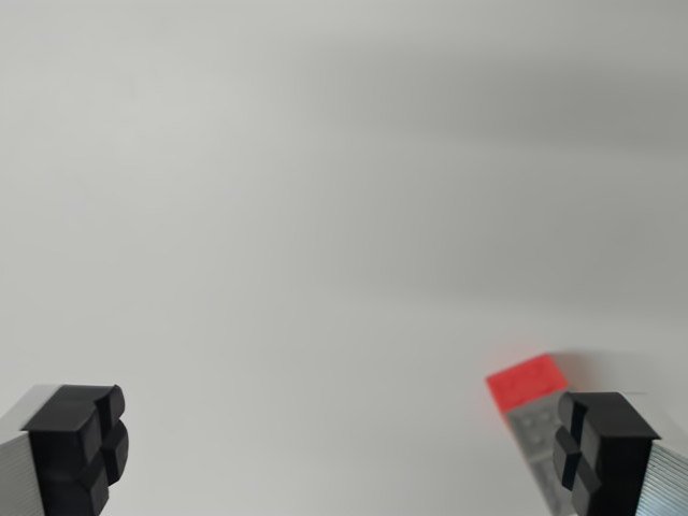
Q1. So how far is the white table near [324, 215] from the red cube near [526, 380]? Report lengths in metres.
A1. 0.202

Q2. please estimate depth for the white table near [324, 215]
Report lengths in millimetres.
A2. 408

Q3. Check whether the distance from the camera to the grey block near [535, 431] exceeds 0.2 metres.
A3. Yes

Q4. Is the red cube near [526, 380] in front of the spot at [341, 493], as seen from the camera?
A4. Yes

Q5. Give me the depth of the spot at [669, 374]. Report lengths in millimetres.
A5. 452

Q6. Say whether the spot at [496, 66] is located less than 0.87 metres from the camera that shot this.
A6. Yes

